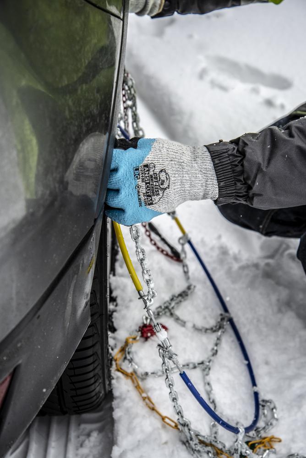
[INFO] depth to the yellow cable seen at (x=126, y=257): 37 inches
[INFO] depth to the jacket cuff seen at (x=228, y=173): 39 inches
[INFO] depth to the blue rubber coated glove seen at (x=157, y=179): 36 inches
